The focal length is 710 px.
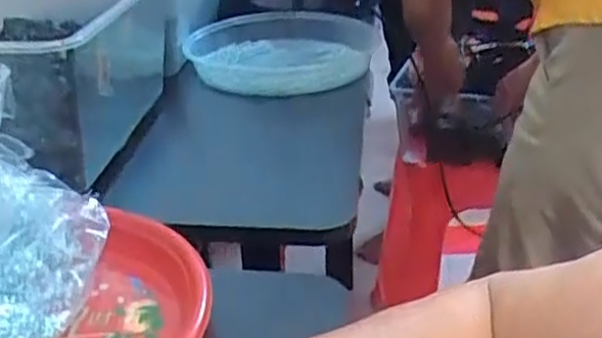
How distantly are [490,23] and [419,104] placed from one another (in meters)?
1.449

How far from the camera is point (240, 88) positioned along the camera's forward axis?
31.11 inches

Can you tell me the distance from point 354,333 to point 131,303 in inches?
6.89

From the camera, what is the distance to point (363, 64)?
857 millimetres

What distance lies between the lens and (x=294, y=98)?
0.785 meters

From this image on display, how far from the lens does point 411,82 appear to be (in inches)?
53.17

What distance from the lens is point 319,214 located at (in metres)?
0.945

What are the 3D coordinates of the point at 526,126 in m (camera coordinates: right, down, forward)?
(0.225, -0.043, 0.717)

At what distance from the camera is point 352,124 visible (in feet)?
2.825

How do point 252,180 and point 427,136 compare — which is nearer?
point 252,180

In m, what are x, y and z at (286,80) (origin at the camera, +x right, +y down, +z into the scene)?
(-0.016, -0.100, 0.805)

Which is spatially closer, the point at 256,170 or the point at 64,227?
the point at 64,227

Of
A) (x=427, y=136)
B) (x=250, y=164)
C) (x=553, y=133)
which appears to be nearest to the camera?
(x=553, y=133)

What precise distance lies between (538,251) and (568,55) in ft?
0.656

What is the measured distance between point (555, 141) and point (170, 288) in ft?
1.347

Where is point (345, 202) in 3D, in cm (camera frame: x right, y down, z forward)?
(6.1, 4.6, 96.9)

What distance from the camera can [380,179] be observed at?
2.100 meters

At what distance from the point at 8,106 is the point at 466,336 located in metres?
0.296

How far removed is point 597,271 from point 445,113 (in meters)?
1.033

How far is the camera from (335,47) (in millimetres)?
893

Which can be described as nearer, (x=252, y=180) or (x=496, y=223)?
(x=496, y=223)

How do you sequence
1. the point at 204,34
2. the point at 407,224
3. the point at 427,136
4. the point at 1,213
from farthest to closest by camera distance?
the point at 407,224
the point at 427,136
the point at 204,34
the point at 1,213

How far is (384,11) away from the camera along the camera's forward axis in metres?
1.471
